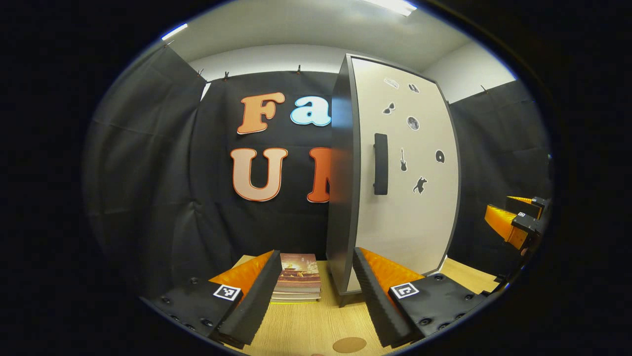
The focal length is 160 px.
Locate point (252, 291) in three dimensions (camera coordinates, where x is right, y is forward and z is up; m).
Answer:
(-0.040, 0.071, -0.081)

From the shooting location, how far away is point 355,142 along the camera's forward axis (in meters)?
0.34

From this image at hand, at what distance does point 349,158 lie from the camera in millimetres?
372

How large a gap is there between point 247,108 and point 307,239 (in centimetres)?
92.8

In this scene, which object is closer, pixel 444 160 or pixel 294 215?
pixel 444 160

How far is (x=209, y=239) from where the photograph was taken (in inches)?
28.38

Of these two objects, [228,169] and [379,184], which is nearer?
[379,184]

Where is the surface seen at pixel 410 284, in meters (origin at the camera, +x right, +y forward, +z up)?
(0.059, 0.063, -0.073)

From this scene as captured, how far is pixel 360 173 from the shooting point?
1.094 ft

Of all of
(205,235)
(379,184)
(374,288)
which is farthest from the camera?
(205,235)

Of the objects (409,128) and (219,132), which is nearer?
(409,128)

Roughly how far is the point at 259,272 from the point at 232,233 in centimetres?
86.3

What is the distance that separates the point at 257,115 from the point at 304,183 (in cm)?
52.1

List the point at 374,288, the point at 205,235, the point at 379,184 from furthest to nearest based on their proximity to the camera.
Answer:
the point at 205,235, the point at 379,184, the point at 374,288

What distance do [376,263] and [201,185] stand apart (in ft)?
3.05

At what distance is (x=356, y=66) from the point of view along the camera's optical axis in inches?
13.44

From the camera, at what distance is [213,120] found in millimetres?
760

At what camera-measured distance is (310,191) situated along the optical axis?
78.1 centimetres

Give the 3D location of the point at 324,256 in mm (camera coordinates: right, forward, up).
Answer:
(54, 779, -482)

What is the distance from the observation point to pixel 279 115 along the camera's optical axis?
32.22 inches

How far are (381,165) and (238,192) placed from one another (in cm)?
73.9

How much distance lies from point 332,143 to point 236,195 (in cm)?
58.9

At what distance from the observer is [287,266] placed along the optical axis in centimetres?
51.7
